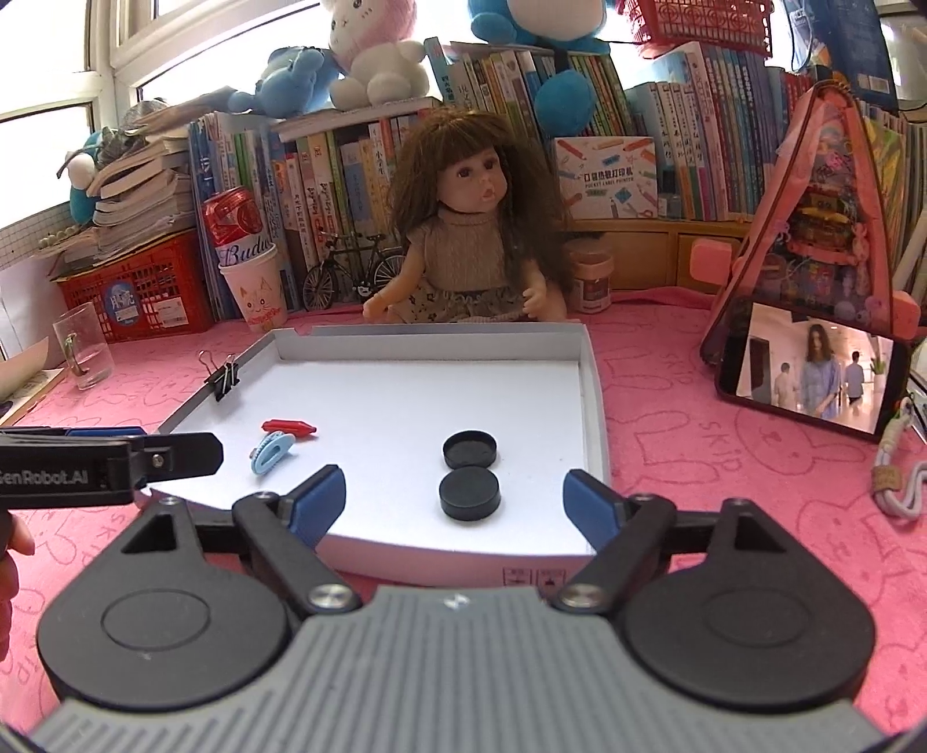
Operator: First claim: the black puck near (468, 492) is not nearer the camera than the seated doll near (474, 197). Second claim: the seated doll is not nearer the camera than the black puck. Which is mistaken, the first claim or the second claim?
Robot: The first claim
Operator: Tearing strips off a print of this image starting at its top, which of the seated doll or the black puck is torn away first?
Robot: The seated doll
